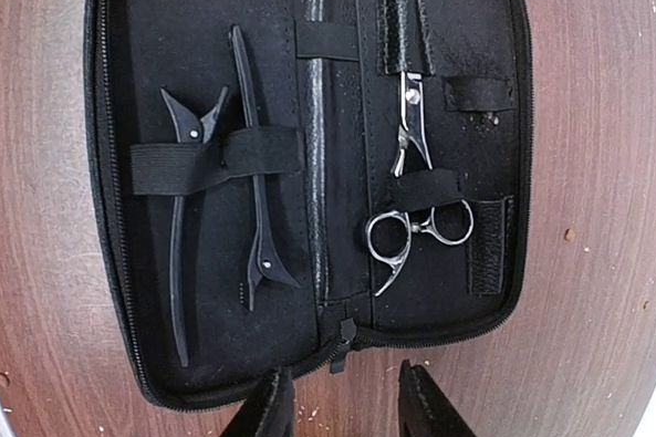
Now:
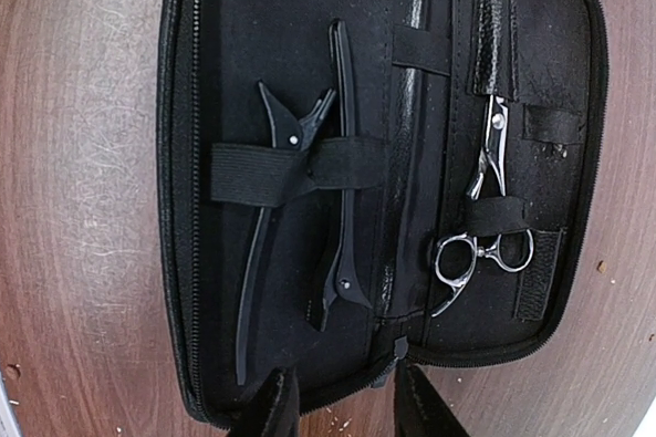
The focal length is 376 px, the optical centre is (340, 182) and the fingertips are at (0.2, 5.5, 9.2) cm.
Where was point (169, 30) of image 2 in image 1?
[88, 56]
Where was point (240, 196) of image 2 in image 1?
[156, 188]
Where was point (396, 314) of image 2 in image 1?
[338, 296]
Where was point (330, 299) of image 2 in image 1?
[256, 279]
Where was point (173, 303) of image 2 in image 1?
[116, 291]
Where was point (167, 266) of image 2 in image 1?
[106, 257]
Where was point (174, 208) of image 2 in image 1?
[105, 205]
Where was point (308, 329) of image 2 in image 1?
[245, 312]
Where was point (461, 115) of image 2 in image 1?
[375, 96]
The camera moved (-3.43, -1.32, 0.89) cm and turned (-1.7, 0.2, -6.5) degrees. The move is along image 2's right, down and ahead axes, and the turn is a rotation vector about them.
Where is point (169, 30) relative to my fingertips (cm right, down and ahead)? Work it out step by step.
In image 1: (88, 56)
Lens distortion: too large to triangulate
Depth by eye ≈ 10.0 cm
Right of the camera ≈ -5.2 cm
Down from the camera ≈ -4.6 cm
From the fingertips = (right, down, depth) - fingertips = (-5.2, -4.6, 10.0) - (0.2, 5.5, 9.2) = (-5.4, -10.1, 0.8) cm
Is that point where the fingertips would close? no
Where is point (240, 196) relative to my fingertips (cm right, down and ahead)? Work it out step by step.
In image 1: (156, 188)
Lens distortion: too large to triangulate
Depth by eye ≈ 11.3 cm
Right of the camera = (x - centre x) · depth / focal length = (240 - 340) · 11.3 / 376 = -3.0 cm
Down from the camera = (y - centre y) · depth / focal length = (196 - 182) · 11.3 / 376 = 0.4 cm
From the fingertips = (right, down, depth) - fingertips = (-3.0, 0.4, 11.3) - (0.2, 5.5, 9.2) = (-3.2, -5.1, 2.1) cm
Is that point where the fingertips would close? no
